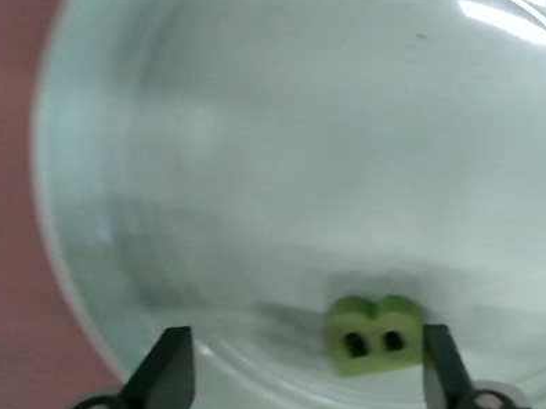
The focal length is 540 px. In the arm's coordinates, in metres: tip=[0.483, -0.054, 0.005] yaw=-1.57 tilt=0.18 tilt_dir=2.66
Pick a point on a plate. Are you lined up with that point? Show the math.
Plate: at (451, 62)
Where the gripper would land: (310, 329)
Error right in the image ≈ 0.041 m
Error up in the image ≈ 0.086 m
Image right, in the arm's axes = (cos(yaw), sin(yaw)) = (cos(-1.57), sin(-1.57)) = (0.001, -1.000)
Image up, in the arm's axes = (-sin(yaw), cos(yaw)) = (1.000, 0.001)
Move = error right × image right + error up × image up = 0.041 × (0.001, -1.000) + 0.086 × (1.000, 0.001) = (0.086, -0.041) m
Goal = tip + move = (0.483, -0.054) + (0.086, -0.041) = (0.569, -0.095) m
Distance to move = √(0.086² + (-0.041)²) = 0.095 m
Lined up (within 0.02 m)? 0.095 ≥ 0.02, so no
